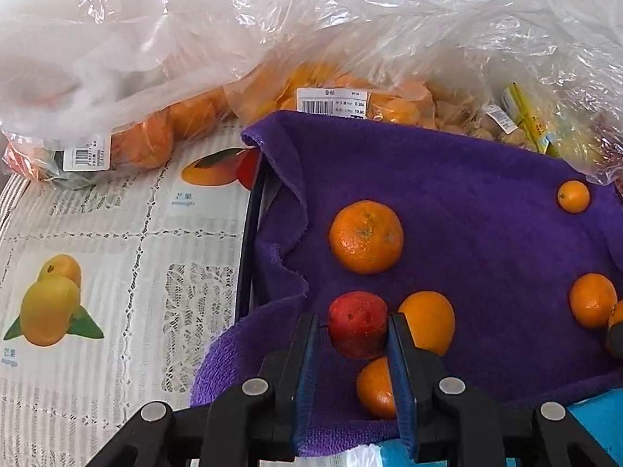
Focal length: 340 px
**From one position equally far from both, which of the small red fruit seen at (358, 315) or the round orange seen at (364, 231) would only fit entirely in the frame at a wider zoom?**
The round orange.

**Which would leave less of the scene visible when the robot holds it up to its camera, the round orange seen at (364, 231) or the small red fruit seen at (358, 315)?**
The round orange.

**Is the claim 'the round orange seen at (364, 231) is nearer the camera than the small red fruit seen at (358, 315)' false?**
Yes.

